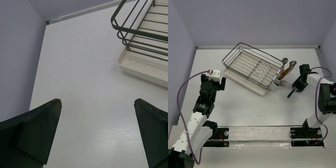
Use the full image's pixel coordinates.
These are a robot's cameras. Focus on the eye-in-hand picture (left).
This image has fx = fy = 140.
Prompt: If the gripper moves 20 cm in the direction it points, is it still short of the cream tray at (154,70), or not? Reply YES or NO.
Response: NO

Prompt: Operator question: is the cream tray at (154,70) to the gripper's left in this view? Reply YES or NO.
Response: NO

